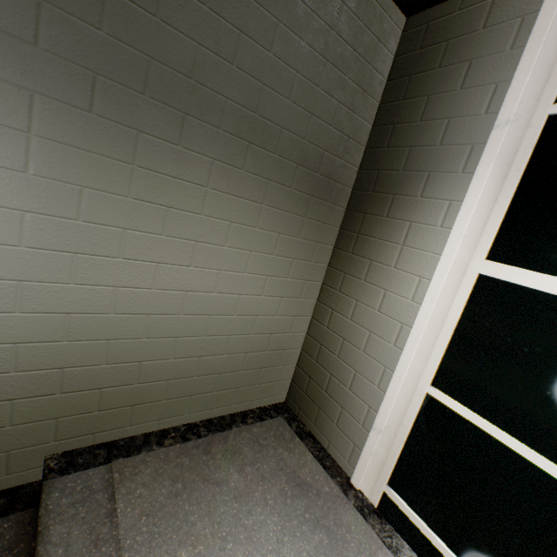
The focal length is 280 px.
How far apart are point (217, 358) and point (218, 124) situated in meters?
1.59

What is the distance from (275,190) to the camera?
1.93m

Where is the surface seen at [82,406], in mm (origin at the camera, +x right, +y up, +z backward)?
(-1186, -776, -1684)

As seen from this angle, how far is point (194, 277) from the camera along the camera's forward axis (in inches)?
71.4

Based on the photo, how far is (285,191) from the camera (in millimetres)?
1982

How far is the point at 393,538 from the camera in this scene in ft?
5.74

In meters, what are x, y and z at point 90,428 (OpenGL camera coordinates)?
(-1.18, -0.95, -1.76)

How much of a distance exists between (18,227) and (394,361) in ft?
7.30

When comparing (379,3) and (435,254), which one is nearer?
(435,254)

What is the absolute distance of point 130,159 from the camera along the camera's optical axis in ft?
4.64

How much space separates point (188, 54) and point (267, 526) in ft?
8.55

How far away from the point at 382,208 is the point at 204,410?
2098 millimetres

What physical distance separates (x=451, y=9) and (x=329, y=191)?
135 cm

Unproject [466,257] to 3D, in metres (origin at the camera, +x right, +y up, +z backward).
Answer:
(1.15, 0.13, -1.71)

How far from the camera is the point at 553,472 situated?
4.53ft

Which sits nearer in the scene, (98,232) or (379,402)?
(98,232)

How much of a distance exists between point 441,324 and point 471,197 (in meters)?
0.80

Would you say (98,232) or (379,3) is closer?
(98,232)

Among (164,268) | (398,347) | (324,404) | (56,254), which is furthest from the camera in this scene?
(324,404)

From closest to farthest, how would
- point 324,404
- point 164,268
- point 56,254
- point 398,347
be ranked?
point 56,254 → point 164,268 → point 398,347 → point 324,404

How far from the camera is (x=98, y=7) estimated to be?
118cm

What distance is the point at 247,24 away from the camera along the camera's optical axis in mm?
1508

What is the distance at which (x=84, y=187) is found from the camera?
4.42 ft
